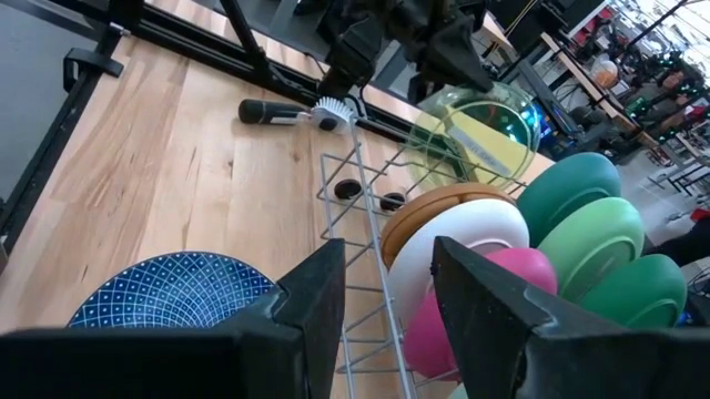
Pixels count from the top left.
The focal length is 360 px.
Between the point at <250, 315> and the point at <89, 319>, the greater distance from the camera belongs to the point at <89, 319>.
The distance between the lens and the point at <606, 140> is 306.7 cm.
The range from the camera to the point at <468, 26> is 38.2 cm.
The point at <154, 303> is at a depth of 33.8 cm.
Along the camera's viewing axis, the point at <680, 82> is 316.9 cm out.
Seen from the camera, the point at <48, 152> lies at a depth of 38.0 cm.
